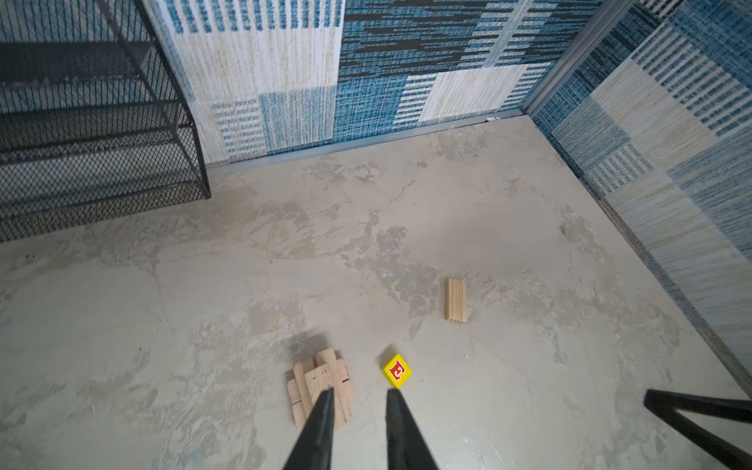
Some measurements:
1. Horizontally, is the pale grooved block at pixel [455, 307] to the left or right of the gripper in the frame?
right
2. Straight-line distance from the fingertips of the gripper to the yellow red-lettered block at pixel [395, 369]: at most 8.2 inches?
No
